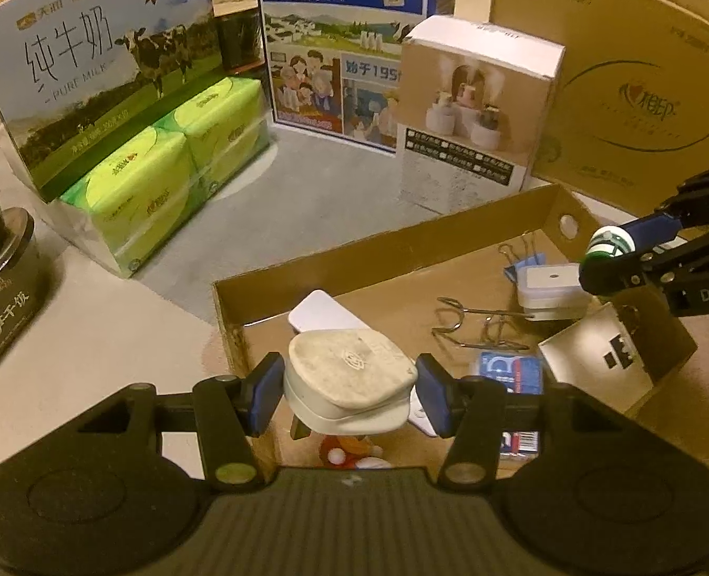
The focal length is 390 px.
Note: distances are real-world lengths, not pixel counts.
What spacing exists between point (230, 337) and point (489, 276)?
234 mm

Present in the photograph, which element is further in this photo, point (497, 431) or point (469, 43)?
point (469, 43)

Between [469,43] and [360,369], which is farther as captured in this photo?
[469,43]

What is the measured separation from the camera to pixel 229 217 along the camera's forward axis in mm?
402

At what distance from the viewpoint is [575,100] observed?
0.35m

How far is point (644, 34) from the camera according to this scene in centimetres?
24.6

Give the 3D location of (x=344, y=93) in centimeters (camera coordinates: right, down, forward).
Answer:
(-1.2, -23.5, 43.3)

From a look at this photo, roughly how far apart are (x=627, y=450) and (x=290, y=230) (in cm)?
36.3

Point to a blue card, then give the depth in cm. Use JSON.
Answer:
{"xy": [506, 369], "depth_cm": 26.1}

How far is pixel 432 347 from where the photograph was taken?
0.31 m

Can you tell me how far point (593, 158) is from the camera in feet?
1.27

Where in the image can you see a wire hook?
(464, 315)

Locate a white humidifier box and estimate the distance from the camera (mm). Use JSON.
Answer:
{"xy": [478, 106], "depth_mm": 291}

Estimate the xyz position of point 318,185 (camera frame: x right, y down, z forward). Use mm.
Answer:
(-41, -115, 431)

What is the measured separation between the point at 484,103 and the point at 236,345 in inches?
10.78

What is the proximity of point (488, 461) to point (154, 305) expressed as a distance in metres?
0.34

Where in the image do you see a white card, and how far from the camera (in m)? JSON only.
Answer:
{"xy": [598, 364], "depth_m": 0.263}

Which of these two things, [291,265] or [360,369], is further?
[291,265]

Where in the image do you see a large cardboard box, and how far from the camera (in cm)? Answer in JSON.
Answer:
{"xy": [651, 70], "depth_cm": 26.9}

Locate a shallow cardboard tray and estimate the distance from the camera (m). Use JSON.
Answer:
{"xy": [362, 254], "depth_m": 0.306}

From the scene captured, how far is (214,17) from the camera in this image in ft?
1.26

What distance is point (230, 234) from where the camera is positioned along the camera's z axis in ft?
1.27

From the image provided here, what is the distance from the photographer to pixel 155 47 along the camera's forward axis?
1.019ft
